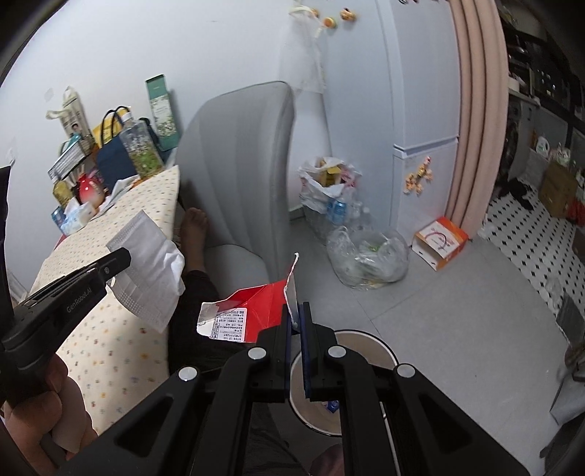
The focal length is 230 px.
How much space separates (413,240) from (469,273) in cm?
37.0

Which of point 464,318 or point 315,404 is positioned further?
point 464,318

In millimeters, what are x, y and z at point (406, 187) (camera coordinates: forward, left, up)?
(800, -460, 255)

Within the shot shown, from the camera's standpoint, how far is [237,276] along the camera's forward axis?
619 mm

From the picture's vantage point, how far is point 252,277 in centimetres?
60.7

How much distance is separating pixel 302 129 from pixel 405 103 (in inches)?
24.39

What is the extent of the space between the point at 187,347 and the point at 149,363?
16.7 centimetres

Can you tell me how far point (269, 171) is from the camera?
34.2cm

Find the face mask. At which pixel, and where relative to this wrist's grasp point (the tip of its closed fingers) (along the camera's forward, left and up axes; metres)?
(146, 264), offset (0.057, 0.144, 0.024)

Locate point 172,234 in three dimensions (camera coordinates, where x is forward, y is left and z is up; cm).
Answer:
(36.8, 21.9, 3.0)

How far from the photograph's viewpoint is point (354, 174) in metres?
1.029

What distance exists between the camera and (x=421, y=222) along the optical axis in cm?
99.5

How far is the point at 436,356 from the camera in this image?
69.6cm

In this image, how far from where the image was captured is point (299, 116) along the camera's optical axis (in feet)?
3.309

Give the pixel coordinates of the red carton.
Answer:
(256,304)

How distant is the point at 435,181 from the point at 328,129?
61.0cm

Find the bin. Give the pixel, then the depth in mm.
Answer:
(365, 338), 457 mm

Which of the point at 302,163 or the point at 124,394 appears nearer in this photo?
the point at 124,394

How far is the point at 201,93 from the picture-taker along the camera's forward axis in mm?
767

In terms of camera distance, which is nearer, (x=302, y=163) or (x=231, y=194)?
(x=231, y=194)
